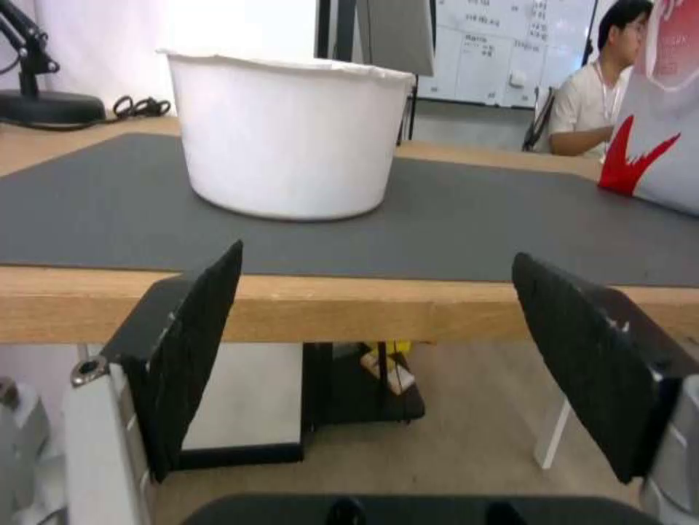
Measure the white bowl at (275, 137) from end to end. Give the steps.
True span ≈ 18.9 cm
Endpoints: (181, 132), (395, 144)
Span in the image = √((395 − 181)² + (144 − 132)²) = 214 px
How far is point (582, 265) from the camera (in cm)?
30.2
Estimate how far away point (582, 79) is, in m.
1.988
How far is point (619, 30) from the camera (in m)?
1.928
